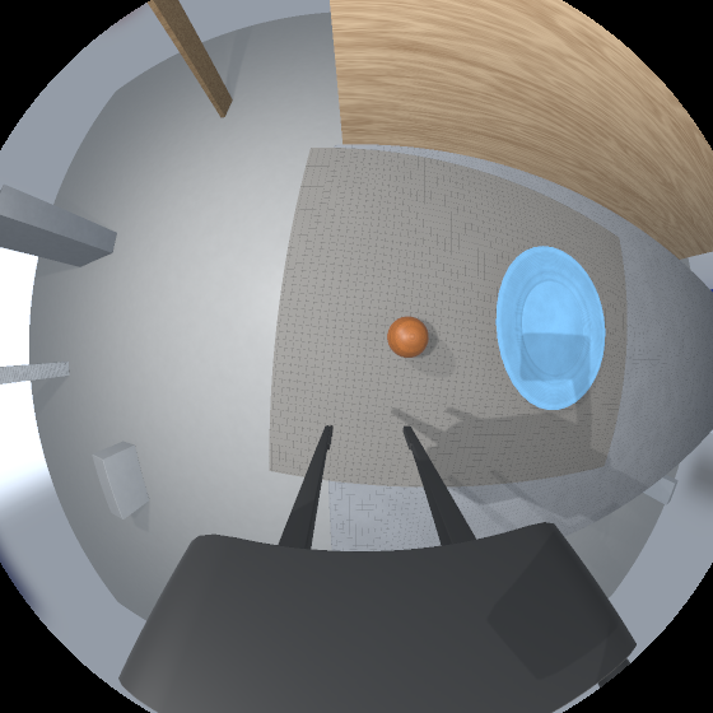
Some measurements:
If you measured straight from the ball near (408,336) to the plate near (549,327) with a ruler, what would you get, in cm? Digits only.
21.2
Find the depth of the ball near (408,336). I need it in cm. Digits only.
23.7
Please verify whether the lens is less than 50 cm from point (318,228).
yep
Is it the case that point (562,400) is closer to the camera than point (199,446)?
yep
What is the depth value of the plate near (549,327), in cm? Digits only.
27.3
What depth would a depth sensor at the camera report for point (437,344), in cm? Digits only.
27.9
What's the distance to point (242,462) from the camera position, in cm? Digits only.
126.1
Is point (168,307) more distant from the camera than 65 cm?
yep
